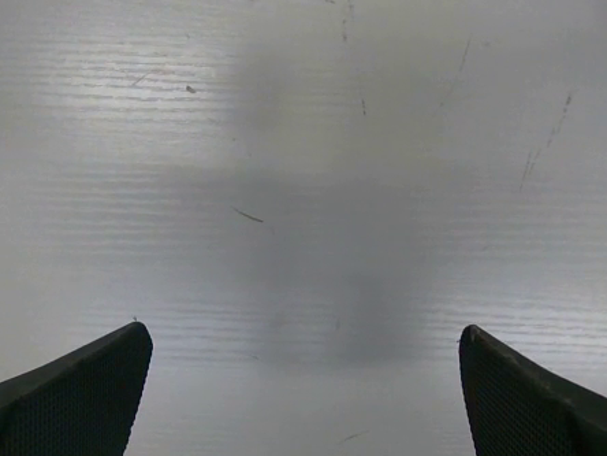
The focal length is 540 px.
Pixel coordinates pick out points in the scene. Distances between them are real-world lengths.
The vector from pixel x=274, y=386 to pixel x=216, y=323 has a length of 4.3 cm.
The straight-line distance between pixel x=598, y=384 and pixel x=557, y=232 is 9.2 cm.
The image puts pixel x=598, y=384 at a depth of 27.5 cm.
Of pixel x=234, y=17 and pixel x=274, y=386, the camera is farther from pixel x=274, y=386.
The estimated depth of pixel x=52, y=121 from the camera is 22.4 cm.
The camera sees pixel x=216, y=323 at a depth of 24.9 cm.
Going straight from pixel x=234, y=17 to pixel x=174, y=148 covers 5.8 cm.
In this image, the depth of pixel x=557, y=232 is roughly 25.4 cm.
